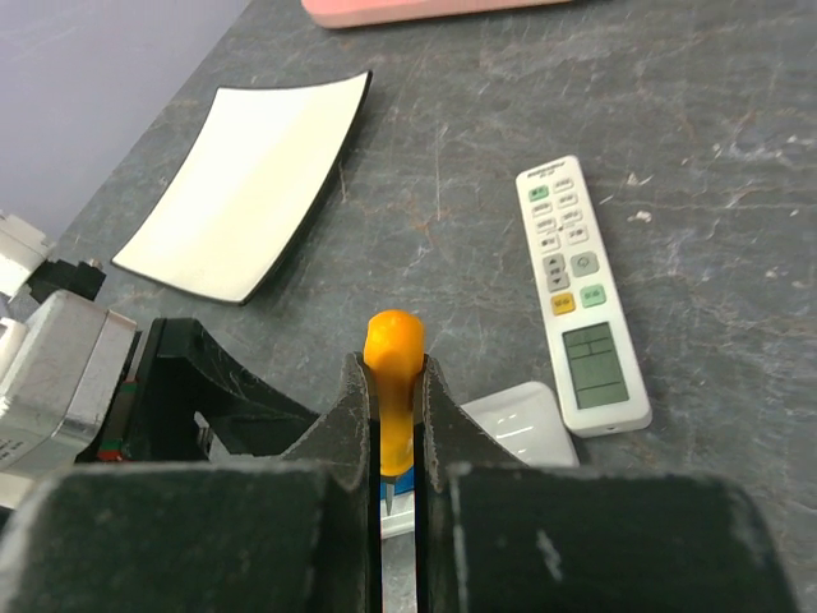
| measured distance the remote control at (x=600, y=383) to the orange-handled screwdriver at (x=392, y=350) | 128mm |
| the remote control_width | 35mm |
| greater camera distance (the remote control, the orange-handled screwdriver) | The remote control |
